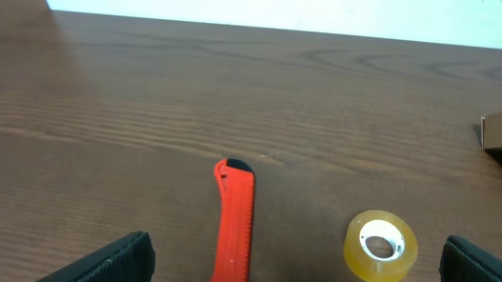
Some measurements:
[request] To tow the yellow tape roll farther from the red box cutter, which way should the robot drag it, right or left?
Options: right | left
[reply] right
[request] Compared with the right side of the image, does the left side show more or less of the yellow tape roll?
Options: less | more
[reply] less
